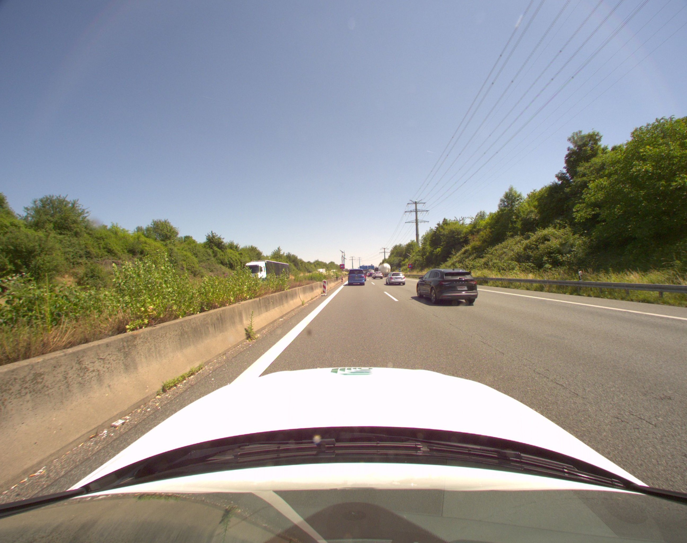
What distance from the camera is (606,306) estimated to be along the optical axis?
9878 millimetres

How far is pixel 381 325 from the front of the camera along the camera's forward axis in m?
7.34

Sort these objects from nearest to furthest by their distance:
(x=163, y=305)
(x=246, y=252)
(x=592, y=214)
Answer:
(x=163, y=305) < (x=592, y=214) < (x=246, y=252)

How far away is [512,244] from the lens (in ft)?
102

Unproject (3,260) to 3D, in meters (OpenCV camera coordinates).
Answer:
(-24.01, -0.64, 17.88)

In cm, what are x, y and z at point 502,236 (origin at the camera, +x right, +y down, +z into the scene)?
(2318, -494, 3876)

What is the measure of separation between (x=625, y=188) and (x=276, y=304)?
2306cm

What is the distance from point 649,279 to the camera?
42.7ft

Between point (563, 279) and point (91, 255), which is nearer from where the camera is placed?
point (563, 279)

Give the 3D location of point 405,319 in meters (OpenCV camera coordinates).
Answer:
(1.79, 1.52, 8.08)

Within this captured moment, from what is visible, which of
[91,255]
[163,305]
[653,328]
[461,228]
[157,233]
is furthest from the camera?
[461,228]

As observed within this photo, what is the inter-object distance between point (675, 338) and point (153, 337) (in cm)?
968

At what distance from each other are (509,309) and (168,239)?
48052 mm

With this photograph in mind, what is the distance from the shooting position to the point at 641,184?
16.0 meters

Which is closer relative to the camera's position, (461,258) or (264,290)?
(264,290)

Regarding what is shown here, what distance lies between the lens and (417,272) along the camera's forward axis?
63031 millimetres

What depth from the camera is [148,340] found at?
333 cm

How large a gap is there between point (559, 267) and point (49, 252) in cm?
4036

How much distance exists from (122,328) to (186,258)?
4289 cm

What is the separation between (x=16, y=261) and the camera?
18429mm

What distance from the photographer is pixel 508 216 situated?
122 feet

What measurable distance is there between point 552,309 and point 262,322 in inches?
395

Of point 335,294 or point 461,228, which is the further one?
point 461,228
